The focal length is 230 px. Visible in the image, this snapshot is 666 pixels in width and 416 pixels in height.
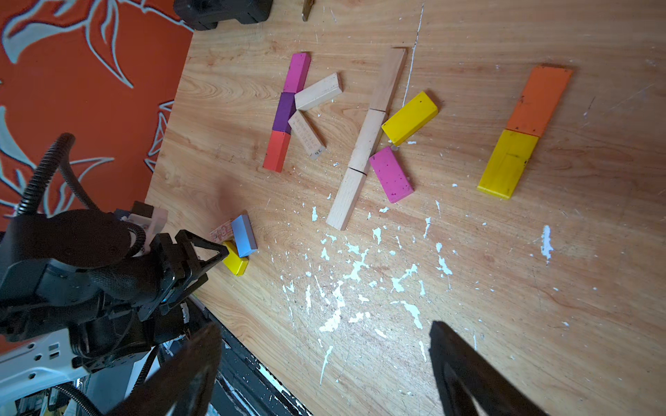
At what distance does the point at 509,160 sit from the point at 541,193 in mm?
41

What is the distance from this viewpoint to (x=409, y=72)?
0.979ft

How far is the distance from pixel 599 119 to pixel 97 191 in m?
0.845

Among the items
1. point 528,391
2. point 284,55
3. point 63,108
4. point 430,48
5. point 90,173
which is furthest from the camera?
point 90,173

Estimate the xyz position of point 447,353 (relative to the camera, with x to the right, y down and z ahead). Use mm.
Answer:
(43, 50, 83)

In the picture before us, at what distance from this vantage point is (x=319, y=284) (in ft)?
1.073

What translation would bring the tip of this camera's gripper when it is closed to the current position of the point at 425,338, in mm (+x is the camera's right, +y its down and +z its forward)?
(109, 89, 162)

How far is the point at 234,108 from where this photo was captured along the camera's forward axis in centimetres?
45.9

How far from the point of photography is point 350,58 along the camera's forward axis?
1.128ft

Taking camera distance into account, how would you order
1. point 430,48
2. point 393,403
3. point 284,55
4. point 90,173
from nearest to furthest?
point 393,403 → point 430,48 → point 284,55 → point 90,173

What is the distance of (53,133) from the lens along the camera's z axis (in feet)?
1.506

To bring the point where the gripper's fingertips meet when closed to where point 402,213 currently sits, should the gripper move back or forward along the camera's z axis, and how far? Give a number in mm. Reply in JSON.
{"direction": "forward", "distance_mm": 189}

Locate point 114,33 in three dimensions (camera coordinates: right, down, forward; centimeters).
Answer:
(-44.8, -33.4, 49.1)

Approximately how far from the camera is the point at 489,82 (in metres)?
0.254

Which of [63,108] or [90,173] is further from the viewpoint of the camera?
[90,173]

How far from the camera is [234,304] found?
15.80 inches

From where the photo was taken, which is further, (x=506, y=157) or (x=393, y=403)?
(x=393, y=403)

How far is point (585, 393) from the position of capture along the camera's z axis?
19.6cm

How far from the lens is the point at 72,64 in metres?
0.457

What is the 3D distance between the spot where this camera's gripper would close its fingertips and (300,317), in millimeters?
265

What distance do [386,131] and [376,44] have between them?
129mm

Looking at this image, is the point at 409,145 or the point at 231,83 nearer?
the point at 409,145

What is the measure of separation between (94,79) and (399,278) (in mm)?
690

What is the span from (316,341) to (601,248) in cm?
31.1

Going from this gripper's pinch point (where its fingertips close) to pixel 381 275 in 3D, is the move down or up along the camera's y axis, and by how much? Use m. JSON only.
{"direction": "down", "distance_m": 0.033}

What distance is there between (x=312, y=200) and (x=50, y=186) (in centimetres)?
55.9

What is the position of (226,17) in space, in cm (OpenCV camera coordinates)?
(-19.7, -34.3, 46.1)
